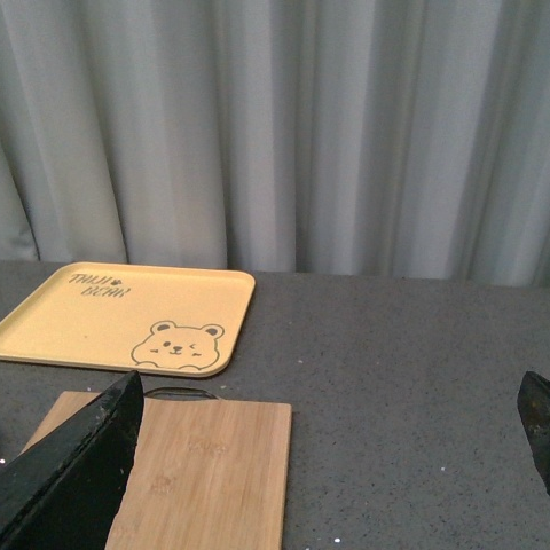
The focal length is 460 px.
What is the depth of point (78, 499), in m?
0.07
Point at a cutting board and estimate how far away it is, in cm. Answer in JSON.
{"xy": [207, 476], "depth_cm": 38.2}
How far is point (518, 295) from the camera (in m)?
0.67
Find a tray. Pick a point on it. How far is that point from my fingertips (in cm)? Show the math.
Where the fingertips would meet: pixel (319, 383), depth ≈ 10.0 cm
Tray: pixel (149, 320), depth ≈ 60.9 cm
Forward = object depth - fingertip depth = 60.9 - 10.0 = 50.9 cm
Right of the fingertips ≈ -18.6 cm
Down from the fingertips ≈ 3.0 cm
Total distance = sqrt(forward^2 + right^2 + down^2) = sqrt(50.9^2 + (-18.6)^2 + 3.0^2) = 54.3 cm
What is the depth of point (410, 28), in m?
0.57
